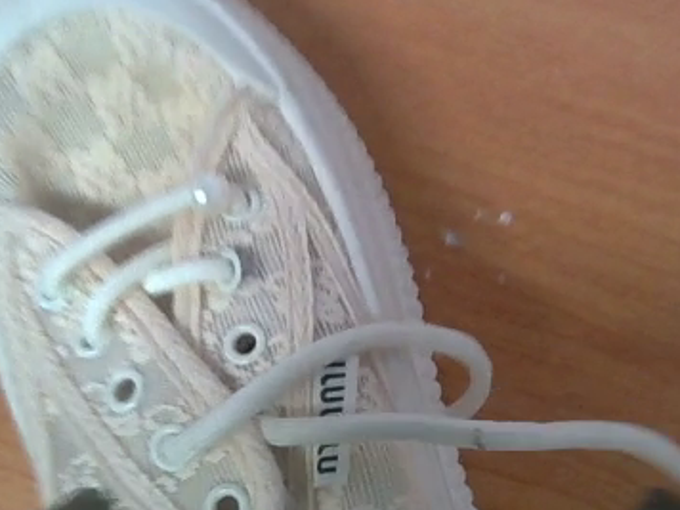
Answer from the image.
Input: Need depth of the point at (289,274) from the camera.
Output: 0.155 m
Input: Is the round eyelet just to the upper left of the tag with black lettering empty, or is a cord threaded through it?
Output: The eyelet is empty.
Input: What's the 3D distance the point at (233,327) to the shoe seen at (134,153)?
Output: 0.051 m
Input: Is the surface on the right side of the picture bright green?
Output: No, the surface is brown.
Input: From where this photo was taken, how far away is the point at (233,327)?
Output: 0.151 m
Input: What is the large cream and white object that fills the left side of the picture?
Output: A shoe
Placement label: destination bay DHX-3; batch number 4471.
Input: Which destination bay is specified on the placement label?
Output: The specified destination bay is DHX-3.
